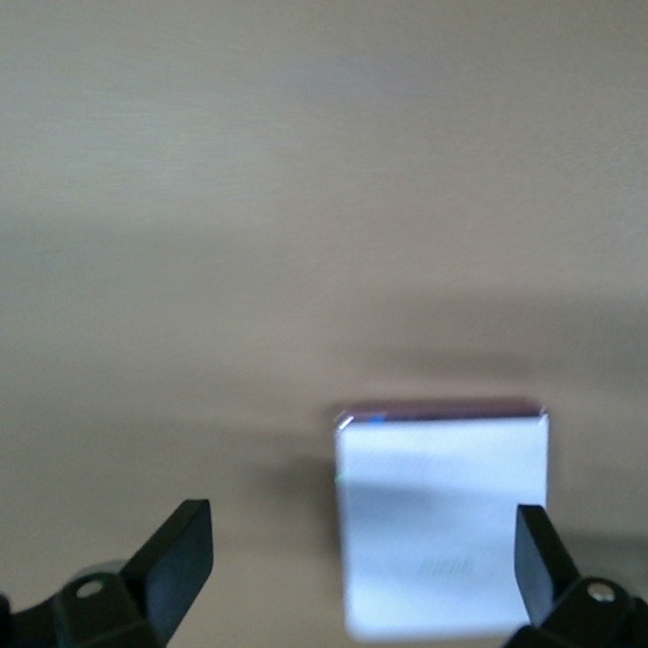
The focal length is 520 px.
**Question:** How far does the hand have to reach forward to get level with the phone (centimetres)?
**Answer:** about 2.9 centimetres

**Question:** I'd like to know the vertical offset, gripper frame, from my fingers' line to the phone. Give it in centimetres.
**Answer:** up by 0.1 centimetres

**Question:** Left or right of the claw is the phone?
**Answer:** right

